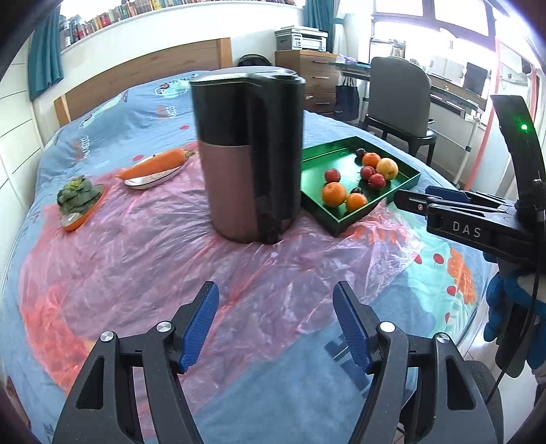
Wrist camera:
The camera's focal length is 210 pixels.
Q: Could you work out the distance between the point at [430, 341] and the plate at [151, 180]? I need it in centimeters.
A: 54.2
Q: How far is the yellow-orange fruit at [386, 167] from the pink plastic sheet at [143, 246]? I need it in centimeters.
A: 49.5
Q: So how much further back is the plate at [151, 180] than the pink plastic sheet at [143, 246], then? I need it in centimeters.
A: 13.0
Q: Checking: how far is the yellow-orange fruit at [386, 167] from my camera right now? I need it in centimeters.
A: 39.1
Q: Which lies at the greater depth: the point at [346, 349] or the point at [430, 341]?
A: point at [346, 349]
Q: how far apart the point at [280, 340] and the point at [169, 342]
I need it in centimeters.
A: 16.5
Q: farther from camera: the point at [255, 335] or the point at [435, 176]?
A: point at [435, 176]
